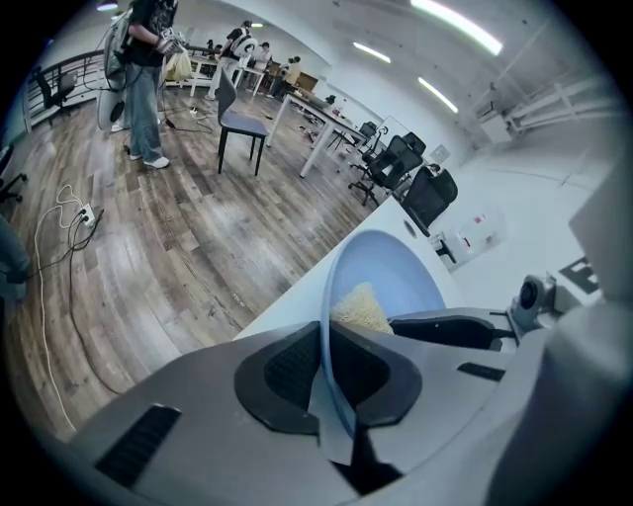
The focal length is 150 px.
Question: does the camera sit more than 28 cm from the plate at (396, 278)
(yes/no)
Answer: No.

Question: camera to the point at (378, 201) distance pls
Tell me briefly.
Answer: About 255.6 cm from the camera.

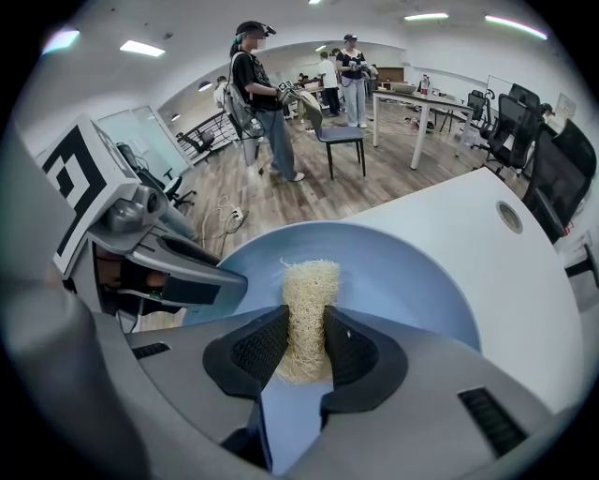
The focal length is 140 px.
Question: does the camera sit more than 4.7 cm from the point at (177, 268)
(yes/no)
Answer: Yes.

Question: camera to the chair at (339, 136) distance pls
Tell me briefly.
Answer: About 106.8 cm from the camera.

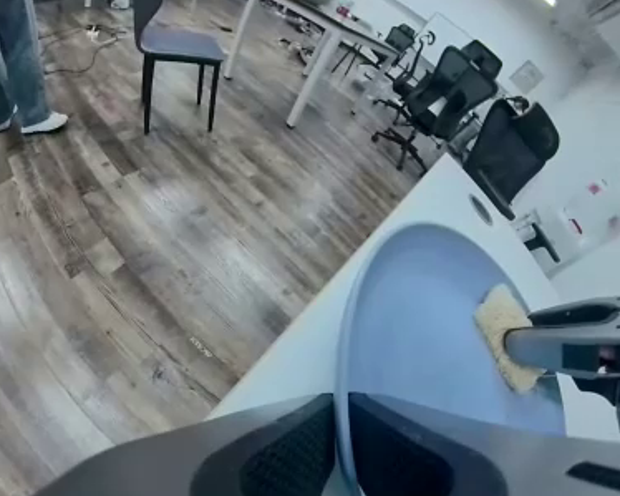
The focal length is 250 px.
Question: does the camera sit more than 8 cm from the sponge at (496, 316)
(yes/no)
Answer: Yes.

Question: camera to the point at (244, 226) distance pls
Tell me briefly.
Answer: About 109.7 cm from the camera.

